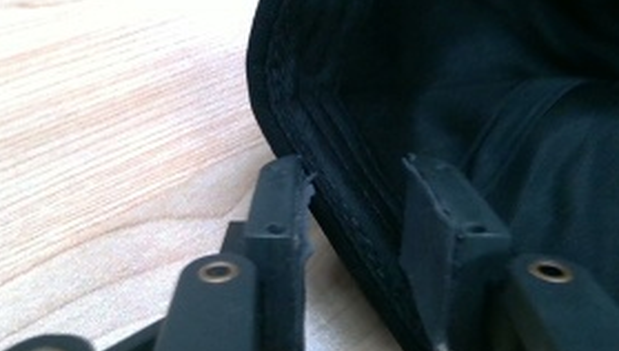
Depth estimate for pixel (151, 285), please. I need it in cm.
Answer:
Roughly 12.2 cm
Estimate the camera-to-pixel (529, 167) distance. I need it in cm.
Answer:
Roughly 13.7 cm
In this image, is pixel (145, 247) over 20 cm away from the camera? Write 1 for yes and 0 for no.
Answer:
0
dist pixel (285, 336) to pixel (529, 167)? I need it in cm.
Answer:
Roughly 9.5 cm
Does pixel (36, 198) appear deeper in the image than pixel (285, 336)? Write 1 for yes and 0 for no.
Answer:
1
